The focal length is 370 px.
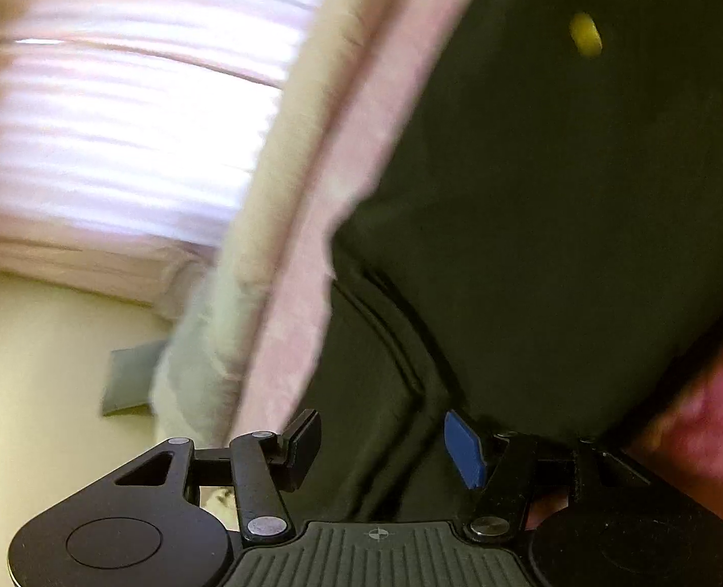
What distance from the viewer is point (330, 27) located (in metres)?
0.57

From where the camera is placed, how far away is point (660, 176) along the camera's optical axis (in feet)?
0.29

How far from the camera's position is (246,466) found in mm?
76

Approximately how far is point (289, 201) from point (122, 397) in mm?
1349

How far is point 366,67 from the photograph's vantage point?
59.4cm

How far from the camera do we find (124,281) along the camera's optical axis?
1967 millimetres

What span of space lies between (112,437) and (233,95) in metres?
1.67

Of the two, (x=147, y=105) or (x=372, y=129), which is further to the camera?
(x=147, y=105)

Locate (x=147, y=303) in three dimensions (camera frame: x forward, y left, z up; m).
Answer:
(2.084, 1.344, -0.037)

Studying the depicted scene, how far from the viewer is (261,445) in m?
0.09

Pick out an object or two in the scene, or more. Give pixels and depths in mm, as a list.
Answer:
- trousers [558,203]: 119 mm

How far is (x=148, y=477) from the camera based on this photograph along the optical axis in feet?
0.23

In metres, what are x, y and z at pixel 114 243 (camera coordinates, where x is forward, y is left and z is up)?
(1.827, 1.438, 0.320)

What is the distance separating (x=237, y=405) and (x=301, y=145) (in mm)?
703

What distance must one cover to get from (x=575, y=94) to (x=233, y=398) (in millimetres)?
999

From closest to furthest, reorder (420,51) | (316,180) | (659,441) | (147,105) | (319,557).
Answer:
(319,557) < (659,441) < (420,51) < (316,180) < (147,105)

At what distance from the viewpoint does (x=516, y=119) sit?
0.15 metres

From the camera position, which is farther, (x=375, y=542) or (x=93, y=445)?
(x=93, y=445)
